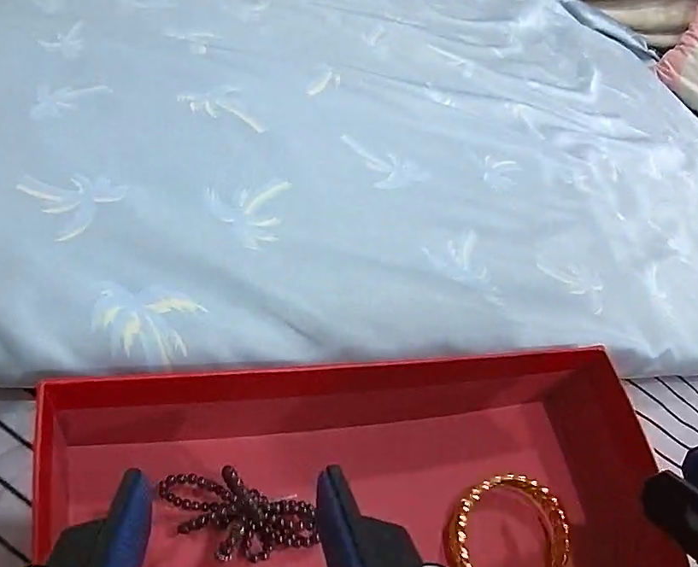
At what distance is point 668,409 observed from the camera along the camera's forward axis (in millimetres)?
291

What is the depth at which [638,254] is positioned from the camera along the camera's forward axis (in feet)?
1.08

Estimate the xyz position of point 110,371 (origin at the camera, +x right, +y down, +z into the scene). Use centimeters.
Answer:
(-8.1, 2.9, 16.4)

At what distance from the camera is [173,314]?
18.2cm

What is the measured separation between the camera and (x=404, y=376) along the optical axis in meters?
0.19

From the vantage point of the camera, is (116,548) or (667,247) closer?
(116,548)

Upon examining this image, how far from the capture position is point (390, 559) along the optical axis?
0.08 meters

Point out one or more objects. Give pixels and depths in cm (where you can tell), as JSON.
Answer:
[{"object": "dark bead bracelet", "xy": [244, 520]}, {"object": "pale blue pillow", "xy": [231, 148], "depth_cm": 25.8}, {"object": "red tray", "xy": [607, 420], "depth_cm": 22.1}]

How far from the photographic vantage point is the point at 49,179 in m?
0.21

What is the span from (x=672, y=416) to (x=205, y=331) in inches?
11.55

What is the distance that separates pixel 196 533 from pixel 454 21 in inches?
22.42

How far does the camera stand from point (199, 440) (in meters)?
0.19

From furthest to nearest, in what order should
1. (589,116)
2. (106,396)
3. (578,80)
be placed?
(578,80)
(589,116)
(106,396)

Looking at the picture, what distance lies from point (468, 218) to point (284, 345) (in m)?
0.14

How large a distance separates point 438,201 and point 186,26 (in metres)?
0.23

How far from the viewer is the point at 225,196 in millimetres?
232

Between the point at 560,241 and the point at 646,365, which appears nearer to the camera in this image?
the point at 646,365

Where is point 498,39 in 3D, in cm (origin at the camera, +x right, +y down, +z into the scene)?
(18.5, -28.1, 54.9)
